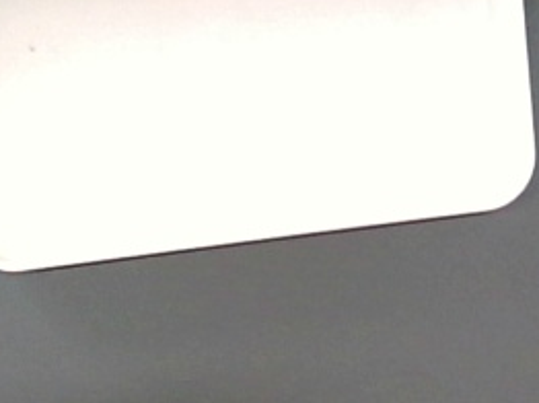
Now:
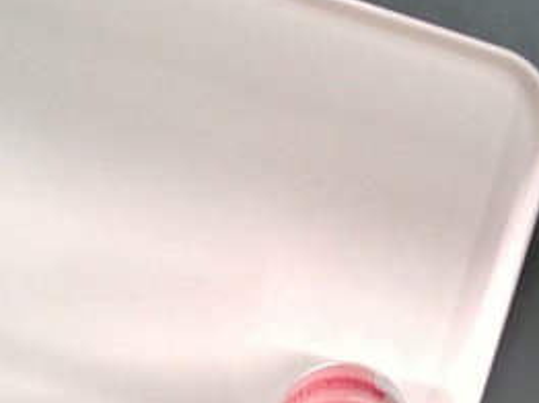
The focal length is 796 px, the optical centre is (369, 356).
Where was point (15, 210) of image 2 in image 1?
[169, 10]
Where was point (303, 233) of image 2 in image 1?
out of view
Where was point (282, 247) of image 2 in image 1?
out of view
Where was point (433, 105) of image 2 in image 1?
out of view
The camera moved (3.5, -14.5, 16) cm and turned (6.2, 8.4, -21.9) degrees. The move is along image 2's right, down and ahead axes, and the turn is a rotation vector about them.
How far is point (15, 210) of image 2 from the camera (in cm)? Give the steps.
In image 1: (169, 10)
Lens distortion: small
Without the rotation = (169, 10) rotated by (-6.2, -8.4, 21.9) degrees = (184, 26)
Disparity in y = 26 − 210 = -184 px
Pixels from centre = 26 − 356 = -330 px
Depth = (focal length × move down − pixels from centre × move ahead) / disparity = (796 × (-14.5) − (-330) × 16) / (-184) = (-11542 − (-5280)) / (-184) = -6262 / (-184) = 34.0 cm
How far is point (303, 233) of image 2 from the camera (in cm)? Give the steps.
In image 1: out of view, so can't triangulate
Estimated depth ≈ 34.8 cm
